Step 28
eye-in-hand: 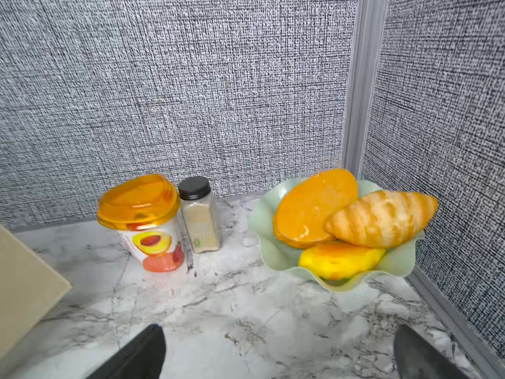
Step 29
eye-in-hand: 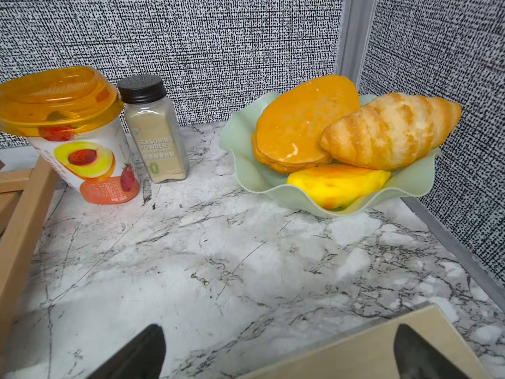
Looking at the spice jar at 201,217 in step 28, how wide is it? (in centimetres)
4.5 centimeters

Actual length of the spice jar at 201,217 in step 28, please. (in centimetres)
11.1 centimeters

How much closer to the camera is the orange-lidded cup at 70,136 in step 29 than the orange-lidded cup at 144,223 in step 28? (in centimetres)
7.8 centimeters

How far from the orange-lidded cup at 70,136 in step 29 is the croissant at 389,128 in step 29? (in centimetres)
28.9 centimeters

